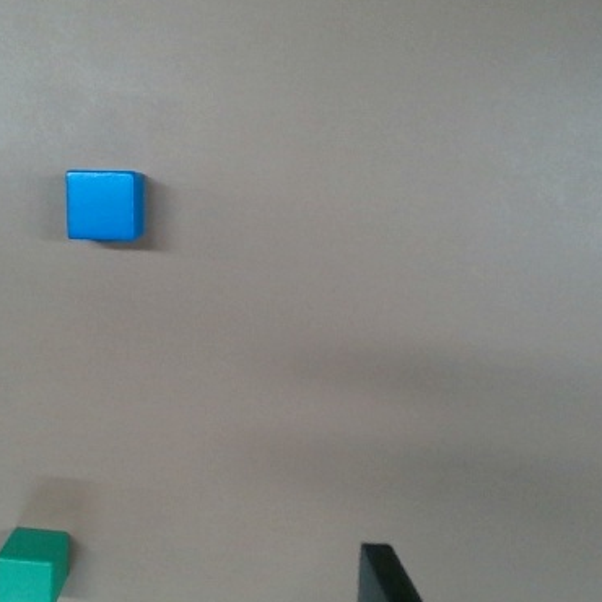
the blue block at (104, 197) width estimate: 2.2 in
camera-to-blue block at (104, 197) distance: 18.2 in
